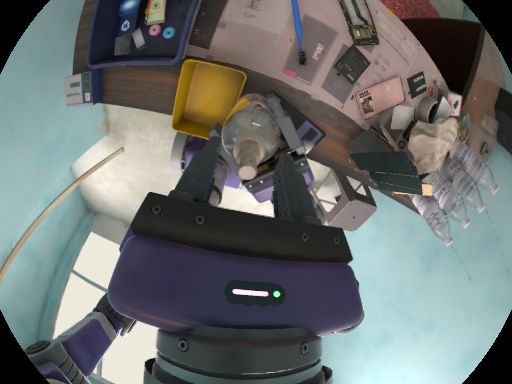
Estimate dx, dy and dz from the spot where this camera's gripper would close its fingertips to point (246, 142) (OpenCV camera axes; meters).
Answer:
(-0.002, -0.014, 0.001)

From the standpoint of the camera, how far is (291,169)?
12.6cm

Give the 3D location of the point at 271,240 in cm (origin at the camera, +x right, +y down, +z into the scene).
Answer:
(0.6, 1.8, 6.3)

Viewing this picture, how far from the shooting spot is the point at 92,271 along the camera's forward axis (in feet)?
4.140

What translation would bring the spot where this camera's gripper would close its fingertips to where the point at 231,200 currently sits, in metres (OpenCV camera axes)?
(-0.226, 0.111, 1.446)

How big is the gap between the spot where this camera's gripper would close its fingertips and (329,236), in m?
0.102

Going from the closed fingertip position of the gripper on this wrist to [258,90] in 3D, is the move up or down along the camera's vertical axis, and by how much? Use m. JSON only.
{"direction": "up", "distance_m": 0.182}

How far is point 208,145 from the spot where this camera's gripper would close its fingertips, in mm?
42

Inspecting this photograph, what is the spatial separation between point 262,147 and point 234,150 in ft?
0.087

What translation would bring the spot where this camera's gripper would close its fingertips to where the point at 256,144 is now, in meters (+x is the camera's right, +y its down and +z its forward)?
(0.007, -0.013, 0.002)

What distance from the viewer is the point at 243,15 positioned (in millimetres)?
199

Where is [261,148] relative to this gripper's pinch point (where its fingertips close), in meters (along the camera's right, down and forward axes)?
(0.012, -0.010, 0.005)

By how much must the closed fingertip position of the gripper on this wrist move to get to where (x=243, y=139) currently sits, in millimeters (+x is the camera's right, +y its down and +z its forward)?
(-5, -17, -1)

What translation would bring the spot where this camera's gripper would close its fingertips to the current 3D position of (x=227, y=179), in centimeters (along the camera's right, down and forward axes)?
(-15.5, -4.0, 80.2)

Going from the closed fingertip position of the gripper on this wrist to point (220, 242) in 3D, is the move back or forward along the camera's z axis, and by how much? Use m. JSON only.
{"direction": "back", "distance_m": 0.094}

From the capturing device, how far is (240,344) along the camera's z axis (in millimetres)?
29

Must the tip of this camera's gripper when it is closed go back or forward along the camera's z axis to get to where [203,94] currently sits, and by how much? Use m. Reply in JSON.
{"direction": "forward", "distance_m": 0.161}

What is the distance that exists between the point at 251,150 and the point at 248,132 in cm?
2.7

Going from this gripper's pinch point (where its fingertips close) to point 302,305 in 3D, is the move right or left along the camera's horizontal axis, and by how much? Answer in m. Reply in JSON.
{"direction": "right", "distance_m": 0.022}
